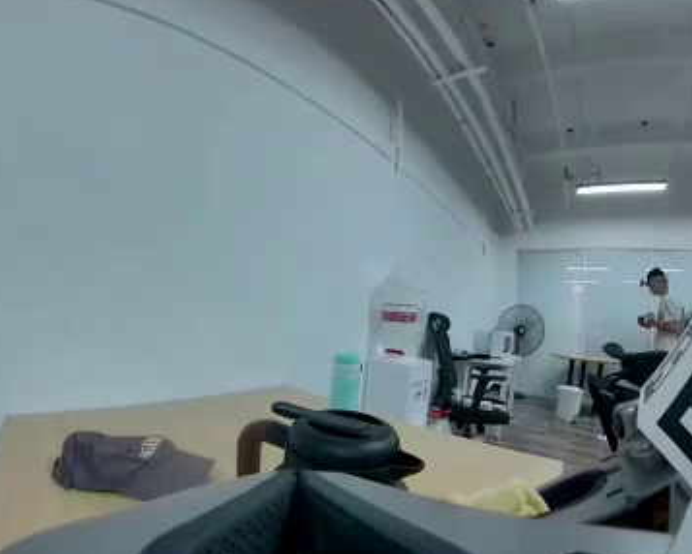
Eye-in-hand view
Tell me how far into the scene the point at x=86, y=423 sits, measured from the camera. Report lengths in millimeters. 531 millimeters
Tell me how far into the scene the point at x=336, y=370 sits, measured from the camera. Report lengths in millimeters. 637 millimeters
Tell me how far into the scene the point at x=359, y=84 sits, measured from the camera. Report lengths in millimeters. 1917 millimeters
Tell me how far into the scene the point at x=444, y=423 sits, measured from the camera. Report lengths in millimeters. 1758 millimeters
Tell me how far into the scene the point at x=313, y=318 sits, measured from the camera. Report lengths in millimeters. 1408 millimeters
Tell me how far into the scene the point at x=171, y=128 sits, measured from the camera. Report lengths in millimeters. 909 millimeters
